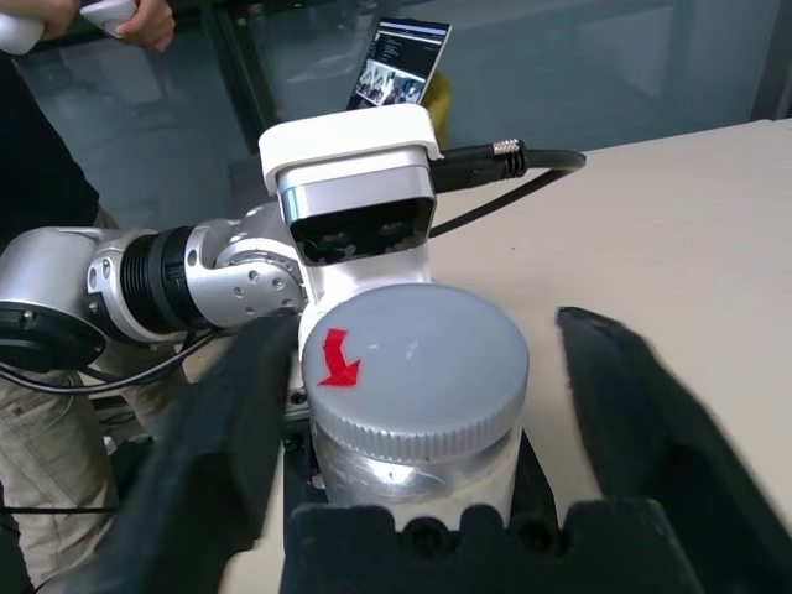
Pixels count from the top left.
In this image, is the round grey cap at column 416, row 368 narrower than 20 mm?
No
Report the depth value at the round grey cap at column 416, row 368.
Around 11.3 cm
